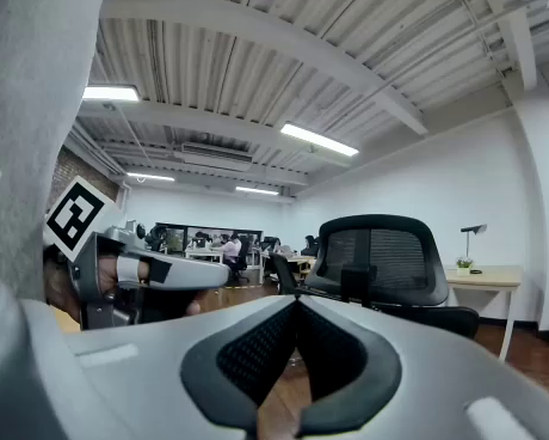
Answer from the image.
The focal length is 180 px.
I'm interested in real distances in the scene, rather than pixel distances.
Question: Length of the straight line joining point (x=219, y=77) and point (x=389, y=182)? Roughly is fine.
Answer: I'd say 304 cm.

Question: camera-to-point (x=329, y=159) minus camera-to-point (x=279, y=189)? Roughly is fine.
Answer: Approximately -181 cm.

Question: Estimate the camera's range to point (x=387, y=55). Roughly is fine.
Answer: 123 cm, roughly.

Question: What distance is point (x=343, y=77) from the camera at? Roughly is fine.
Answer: I'd estimate 140 cm.

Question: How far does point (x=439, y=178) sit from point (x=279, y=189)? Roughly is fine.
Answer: ~392 cm

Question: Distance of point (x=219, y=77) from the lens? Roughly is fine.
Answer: I'd say 182 cm.

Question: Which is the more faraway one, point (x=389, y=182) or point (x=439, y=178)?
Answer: Point (x=389, y=182), it's more distant.

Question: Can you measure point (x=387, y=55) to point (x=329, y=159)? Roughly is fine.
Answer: About 216 cm, straight-line.

